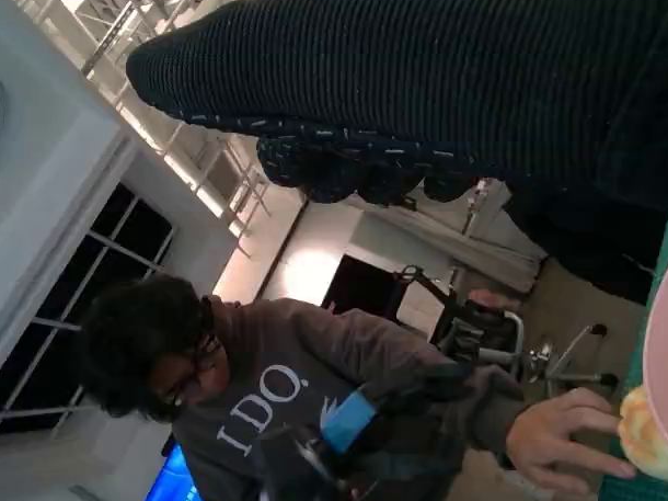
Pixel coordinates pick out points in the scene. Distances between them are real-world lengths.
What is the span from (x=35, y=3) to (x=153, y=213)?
1.589 m

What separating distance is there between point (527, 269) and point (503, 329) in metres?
1.947

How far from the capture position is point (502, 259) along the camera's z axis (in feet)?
13.663

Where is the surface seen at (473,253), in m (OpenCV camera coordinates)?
(1.342, 0.031, 4.246)

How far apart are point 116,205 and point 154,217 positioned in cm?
40.5

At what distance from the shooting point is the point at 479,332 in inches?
96.29

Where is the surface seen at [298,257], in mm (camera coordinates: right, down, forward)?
(-387, 70, 4777)

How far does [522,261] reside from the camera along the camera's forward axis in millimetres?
4111

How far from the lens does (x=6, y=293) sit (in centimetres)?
188.2

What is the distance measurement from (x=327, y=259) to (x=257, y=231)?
0.856 metres

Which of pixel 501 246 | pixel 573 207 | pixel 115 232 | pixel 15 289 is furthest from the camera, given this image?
pixel 501 246

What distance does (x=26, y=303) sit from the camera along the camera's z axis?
1946mm

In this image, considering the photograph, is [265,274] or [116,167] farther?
[265,274]

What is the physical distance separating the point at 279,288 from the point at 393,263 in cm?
123.8

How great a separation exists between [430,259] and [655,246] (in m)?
3.236

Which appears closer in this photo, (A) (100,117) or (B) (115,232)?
(A) (100,117)

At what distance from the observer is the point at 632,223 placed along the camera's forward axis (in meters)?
1.250

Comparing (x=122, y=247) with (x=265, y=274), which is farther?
(x=265, y=274)

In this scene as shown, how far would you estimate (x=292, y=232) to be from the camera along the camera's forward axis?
4853 millimetres

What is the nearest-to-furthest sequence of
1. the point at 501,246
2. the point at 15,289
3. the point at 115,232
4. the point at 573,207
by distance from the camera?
the point at 573,207
the point at 15,289
the point at 115,232
the point at 501,246

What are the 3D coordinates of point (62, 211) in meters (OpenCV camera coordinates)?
(-1.213, -0.177, 1.945)

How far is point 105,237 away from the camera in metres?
2.881

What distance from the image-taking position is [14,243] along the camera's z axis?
1945 mm
